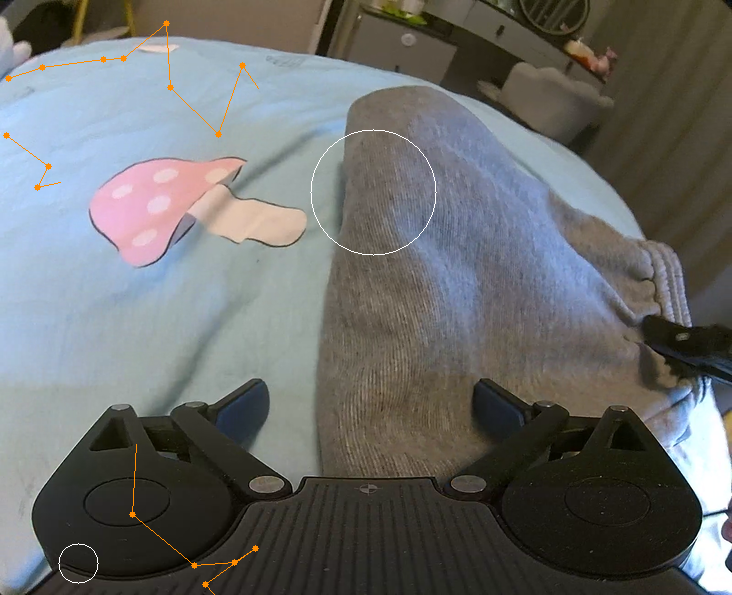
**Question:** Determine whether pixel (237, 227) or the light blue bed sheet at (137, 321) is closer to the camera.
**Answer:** light blue bed sheet at (137, 321)

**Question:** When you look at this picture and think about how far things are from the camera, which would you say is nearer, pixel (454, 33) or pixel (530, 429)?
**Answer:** pixel (530, 429)

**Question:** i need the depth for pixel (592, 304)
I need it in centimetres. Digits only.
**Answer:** 18.4

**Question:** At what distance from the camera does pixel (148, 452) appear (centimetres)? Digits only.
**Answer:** 6.3

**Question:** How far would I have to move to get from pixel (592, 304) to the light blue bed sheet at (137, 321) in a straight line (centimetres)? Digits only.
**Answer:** 25.4

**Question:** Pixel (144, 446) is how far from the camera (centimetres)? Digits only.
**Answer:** 6.4

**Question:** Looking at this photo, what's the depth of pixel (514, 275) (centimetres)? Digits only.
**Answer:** 16.3

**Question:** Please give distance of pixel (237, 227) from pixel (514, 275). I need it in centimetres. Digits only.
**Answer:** 15.4

